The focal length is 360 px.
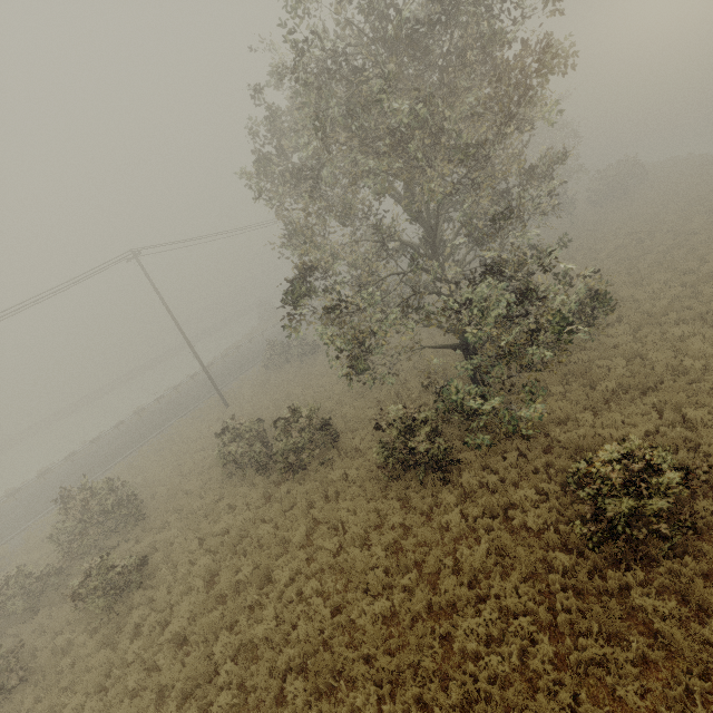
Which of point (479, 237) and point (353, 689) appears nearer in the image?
point (353, 689)

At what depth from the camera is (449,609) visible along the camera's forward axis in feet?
27.5

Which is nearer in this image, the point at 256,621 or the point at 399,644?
the point at 399,644

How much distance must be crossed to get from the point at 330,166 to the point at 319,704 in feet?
42.6

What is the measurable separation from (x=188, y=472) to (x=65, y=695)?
10108 mm

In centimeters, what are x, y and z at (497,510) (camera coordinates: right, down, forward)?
(391, 428, 988)

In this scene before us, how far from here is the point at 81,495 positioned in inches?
589

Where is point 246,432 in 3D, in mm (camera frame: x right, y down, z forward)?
(-4978, 3462, 16172)

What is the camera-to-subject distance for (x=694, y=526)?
307 inches

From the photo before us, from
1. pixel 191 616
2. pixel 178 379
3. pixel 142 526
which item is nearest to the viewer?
pixel 191 616

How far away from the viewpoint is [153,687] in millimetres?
9398

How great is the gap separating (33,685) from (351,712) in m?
11.2

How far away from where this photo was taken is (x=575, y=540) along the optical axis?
27.3 ft

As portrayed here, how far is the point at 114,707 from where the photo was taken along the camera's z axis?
9.44 m

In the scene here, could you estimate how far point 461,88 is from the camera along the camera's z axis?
29.0 feet

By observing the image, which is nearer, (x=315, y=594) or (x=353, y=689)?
(x=353, y=689)

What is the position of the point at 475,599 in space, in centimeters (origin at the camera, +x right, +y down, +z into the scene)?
(279, 573, 839)

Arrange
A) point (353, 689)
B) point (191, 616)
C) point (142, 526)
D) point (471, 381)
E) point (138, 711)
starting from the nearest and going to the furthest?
1. point (353, 689)
2. point (138, 711)
3. point (191, 616)
4. point (471, 381)
5. point (142, 526)

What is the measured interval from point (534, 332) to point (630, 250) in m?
18.2

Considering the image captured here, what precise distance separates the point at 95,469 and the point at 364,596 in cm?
2531

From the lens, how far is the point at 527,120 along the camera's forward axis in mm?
8578
